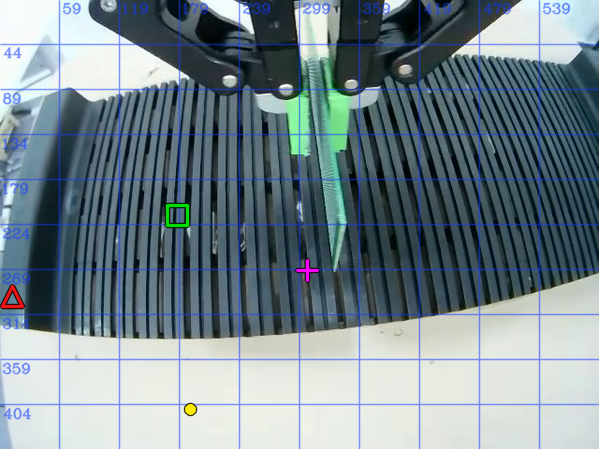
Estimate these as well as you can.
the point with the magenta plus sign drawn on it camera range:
0.172m
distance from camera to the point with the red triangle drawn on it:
0.151m
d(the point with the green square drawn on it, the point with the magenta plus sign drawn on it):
0.080m
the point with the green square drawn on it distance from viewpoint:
0.185m
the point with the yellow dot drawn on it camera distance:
0.165m
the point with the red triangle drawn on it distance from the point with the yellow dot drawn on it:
0.130m
